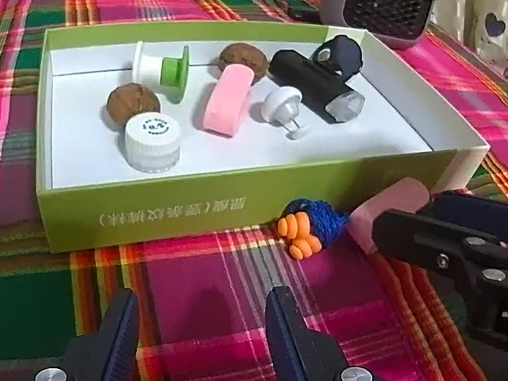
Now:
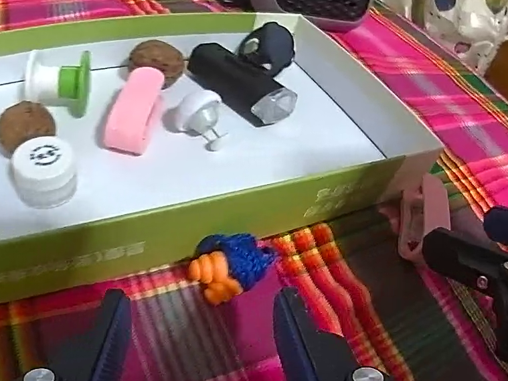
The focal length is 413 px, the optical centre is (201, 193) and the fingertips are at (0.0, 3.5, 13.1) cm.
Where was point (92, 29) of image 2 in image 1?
[188, 29]
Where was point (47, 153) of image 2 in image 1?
[158, 124]
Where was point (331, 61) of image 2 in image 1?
[393, 73]
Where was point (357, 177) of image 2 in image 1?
[417, 163]
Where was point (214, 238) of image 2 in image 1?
[300, 201]
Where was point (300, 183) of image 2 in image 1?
[370, 161]
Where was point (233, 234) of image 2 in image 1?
[315, 199]
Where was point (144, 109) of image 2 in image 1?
[237, 99]
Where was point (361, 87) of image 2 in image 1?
[419, 97]
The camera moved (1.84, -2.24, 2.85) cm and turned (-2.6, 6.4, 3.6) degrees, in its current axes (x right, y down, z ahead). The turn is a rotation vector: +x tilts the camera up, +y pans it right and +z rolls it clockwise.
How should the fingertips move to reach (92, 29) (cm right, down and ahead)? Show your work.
Same point in image 1: (188, 29)
Lens distortion: too large to triangulate
Depth by eye ≈ 21.8 cm
Right of the camera ≈ -6.2 cm
Down from the camera ≈ -9.5 cm
From the fingertips = (right, down, depth) − fingertips = (-6.2, -9.5, 21.8) − (0.0, 3.5, 13.1) = (-6.2, -13.0, 8.7) cm
Between the fingers? no
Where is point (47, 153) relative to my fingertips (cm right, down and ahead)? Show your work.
Same point in image 1: (158, 124)
Lens distortion: too large to triangulate
Depth by eye ≈ 16.0 cm
Right of the camera ≈ -6.3 cm
Down from the camera ≈ -1.7 cm
From the fingertips = (right, down, depth) − fingertips = (-6.3, -1.7, 16.0) − (0.0, 3.5, 13.1) = (-6.3, -5.2, 2.9) cm
Between the fingers? no
